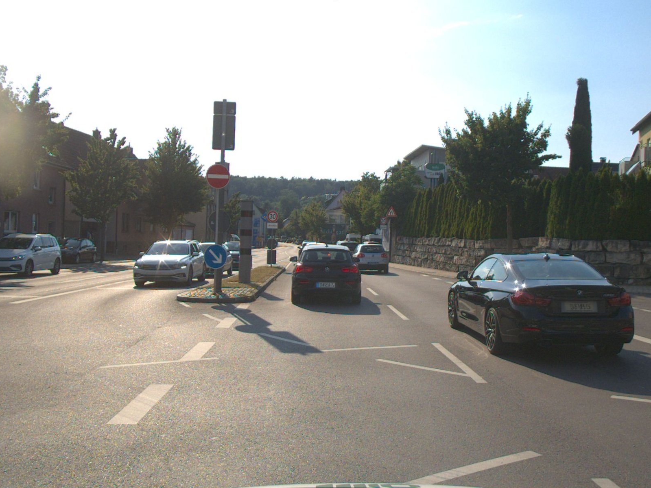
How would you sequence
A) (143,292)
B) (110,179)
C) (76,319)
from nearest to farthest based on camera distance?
1. (76,319)
2. (143,292)
3. (110,179)

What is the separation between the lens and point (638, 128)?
168 feet

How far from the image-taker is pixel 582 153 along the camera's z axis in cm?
4989

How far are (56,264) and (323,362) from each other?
77.6 feet

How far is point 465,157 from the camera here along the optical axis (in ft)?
97.5

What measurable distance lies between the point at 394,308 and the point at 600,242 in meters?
13.7

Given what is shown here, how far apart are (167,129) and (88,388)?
188ft

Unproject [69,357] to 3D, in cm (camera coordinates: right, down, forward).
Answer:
(-339, 143, 875)

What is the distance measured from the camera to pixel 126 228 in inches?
2310

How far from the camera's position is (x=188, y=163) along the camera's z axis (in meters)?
61.0

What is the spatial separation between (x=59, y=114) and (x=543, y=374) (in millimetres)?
29101

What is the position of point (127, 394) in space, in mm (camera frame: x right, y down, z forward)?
(-1946, 1411, 6490)

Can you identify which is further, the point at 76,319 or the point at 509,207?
the point at 509,207

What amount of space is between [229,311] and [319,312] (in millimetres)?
1965

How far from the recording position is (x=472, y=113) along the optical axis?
30.6 m

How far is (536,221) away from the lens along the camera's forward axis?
104ft

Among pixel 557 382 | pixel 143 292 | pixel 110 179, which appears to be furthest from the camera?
pixel 110 179

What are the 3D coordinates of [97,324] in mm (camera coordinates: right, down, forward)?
(-4072, 1371, 11797)

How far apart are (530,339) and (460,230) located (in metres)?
30.0

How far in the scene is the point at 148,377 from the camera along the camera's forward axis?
289 inches

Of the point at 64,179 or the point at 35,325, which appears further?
the point at 64,179

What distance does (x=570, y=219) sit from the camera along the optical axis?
26.9 meters

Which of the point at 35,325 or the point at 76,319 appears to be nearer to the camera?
the point at 35,325
